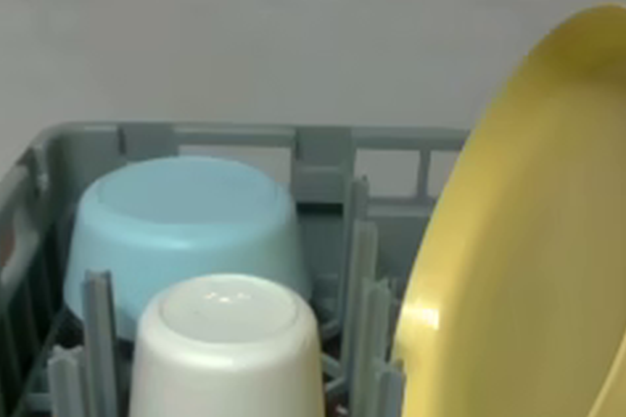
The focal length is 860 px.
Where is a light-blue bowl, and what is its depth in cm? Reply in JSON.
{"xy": [186, 217], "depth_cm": 36.5}
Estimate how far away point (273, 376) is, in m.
0.259
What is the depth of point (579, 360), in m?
0.267
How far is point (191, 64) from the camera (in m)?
0.576
